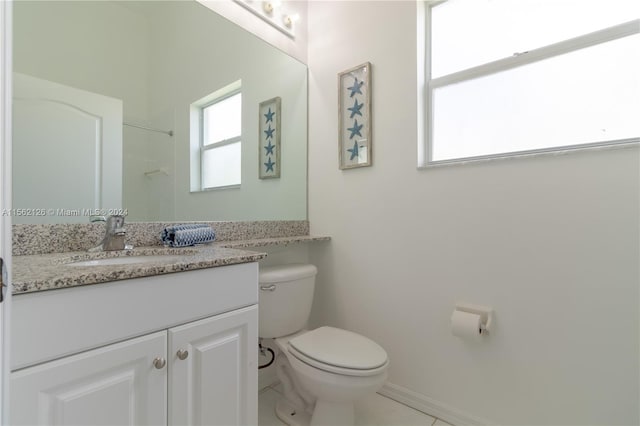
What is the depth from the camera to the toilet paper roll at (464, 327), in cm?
130.4
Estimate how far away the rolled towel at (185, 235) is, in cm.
131.8
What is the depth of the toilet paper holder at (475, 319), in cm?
133.7
